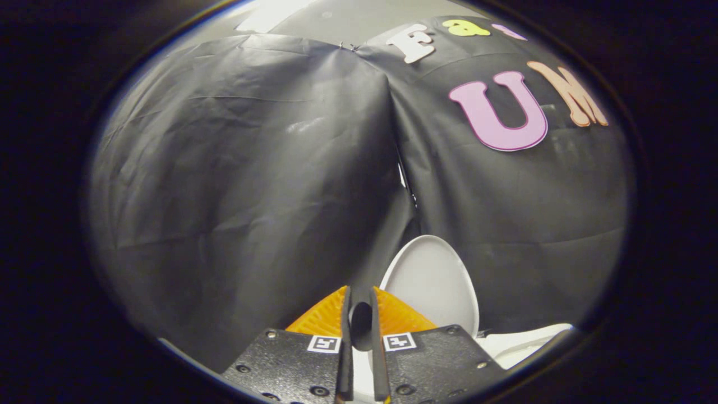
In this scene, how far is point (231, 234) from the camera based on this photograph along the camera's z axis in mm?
283

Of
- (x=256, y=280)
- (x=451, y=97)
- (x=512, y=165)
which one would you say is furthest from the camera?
(x=451, y=97)

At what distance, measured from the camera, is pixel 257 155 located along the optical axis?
1.134 ft

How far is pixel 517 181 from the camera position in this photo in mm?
348

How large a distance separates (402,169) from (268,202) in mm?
419

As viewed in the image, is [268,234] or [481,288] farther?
[481,288]

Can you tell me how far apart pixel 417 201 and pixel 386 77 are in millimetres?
637

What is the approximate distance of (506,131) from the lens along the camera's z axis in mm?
349

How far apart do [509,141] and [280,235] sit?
2.083 ft

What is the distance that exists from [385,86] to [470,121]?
377 mm

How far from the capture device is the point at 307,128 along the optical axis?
41.1 cm

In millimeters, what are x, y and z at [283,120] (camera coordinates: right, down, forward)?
(-214, -261, 392)

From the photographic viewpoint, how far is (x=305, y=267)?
0.324 meters

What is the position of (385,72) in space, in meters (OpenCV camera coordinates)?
(0.095, -0.704, 0.593)

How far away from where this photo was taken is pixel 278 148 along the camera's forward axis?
0.369 metres

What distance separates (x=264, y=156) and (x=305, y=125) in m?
0.149

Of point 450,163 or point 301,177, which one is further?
point 450,163

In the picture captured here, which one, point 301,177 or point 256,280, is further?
point 301,177

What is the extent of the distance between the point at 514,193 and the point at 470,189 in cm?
14.0

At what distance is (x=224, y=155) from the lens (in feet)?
0.975

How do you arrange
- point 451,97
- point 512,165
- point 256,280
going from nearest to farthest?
point 256,280, point 512,165, point 451,97

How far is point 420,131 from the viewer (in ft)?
1.768

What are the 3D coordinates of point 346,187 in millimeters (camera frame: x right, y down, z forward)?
(-42, -51, 420)
